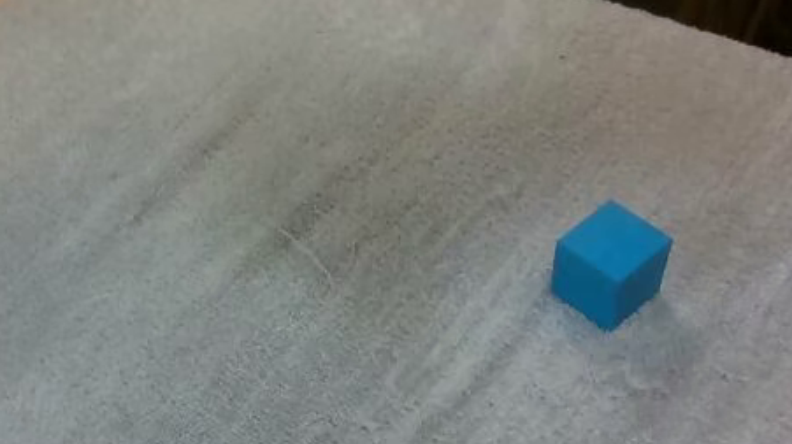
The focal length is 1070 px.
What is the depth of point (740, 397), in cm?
50.8
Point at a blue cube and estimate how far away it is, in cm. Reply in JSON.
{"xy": [610, 258], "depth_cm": 51.3}
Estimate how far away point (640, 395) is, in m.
0.513
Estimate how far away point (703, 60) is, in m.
0.659
